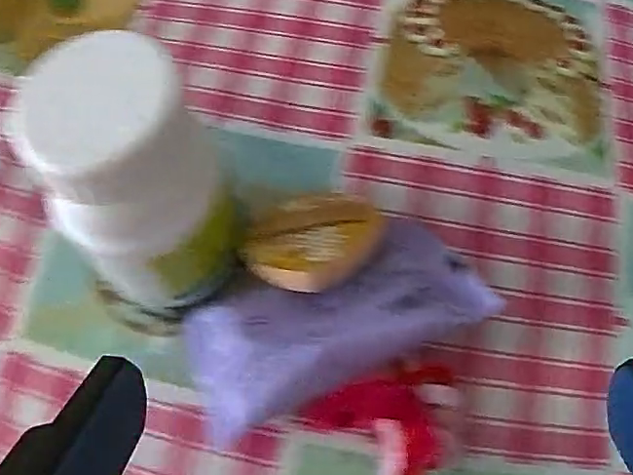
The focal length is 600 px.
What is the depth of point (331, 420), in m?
0.196
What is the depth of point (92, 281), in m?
0.230
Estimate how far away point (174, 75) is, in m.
0.155
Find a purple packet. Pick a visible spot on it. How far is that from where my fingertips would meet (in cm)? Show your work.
Where the fingertips would meet: at (371, 355), depth: about 13.1 cm
Purple packet: at (264, 348), depth: about 18.9 cm
Forward = object depth - fingertip depth = 18.9 - 13.1 = 5.8 cm
Right of the fingertips: about -3.5 cm
Down from the fingertips: about 1.4 cm
Distance = sqrt(forward^2 + right^2 + down^2) = sqrt(5.8^2 + (-3.5)^2 + 1.4^2) = 6.9 cm
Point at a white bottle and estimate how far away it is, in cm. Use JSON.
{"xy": [129, 173], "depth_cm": 14.7}
